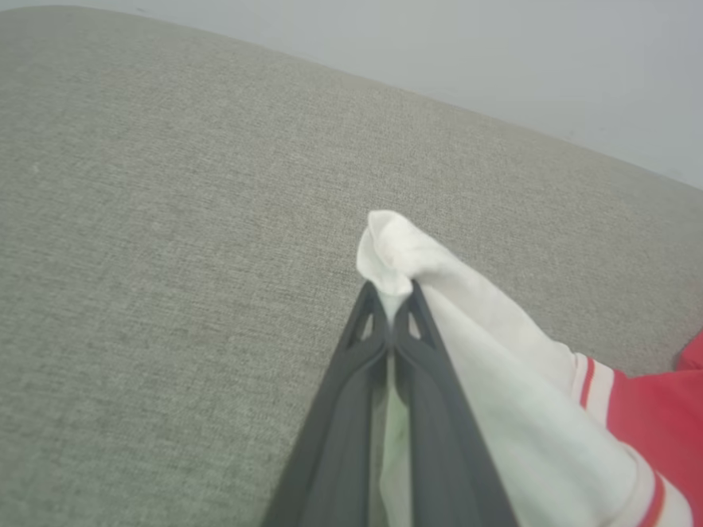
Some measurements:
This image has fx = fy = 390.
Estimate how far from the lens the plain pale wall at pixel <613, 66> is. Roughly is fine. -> That's 48 cm.
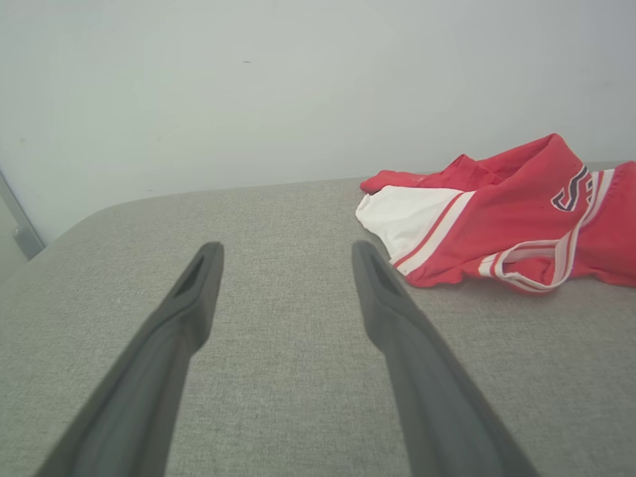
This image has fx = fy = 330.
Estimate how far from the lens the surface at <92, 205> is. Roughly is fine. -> That's 73 cm.
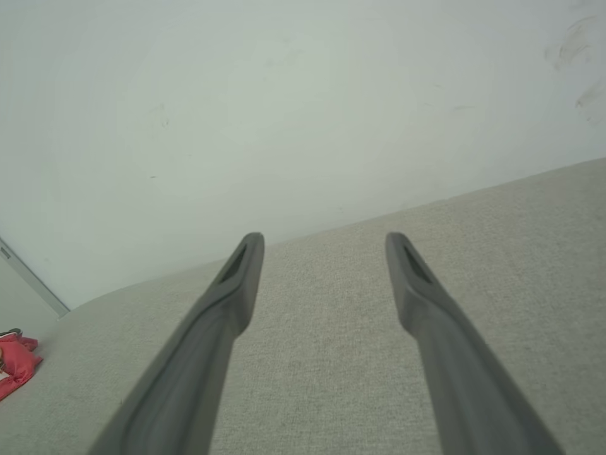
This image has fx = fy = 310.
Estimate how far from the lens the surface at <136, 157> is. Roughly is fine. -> That's 72 cm.
